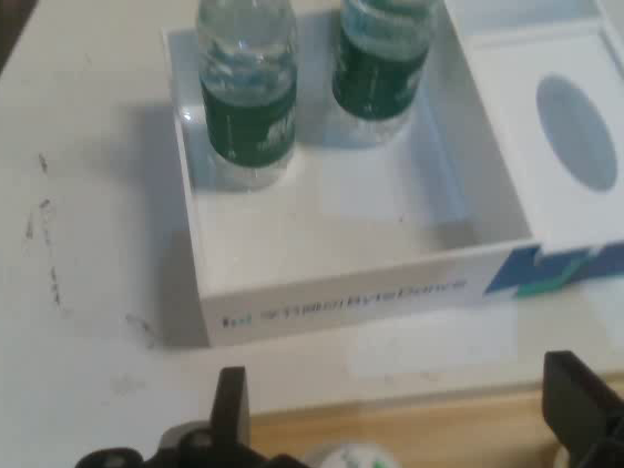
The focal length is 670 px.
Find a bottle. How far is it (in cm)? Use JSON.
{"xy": [245, 36], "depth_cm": 36.6}
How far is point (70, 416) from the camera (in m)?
0.41
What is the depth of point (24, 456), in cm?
40.2
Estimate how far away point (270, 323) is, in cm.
41.2
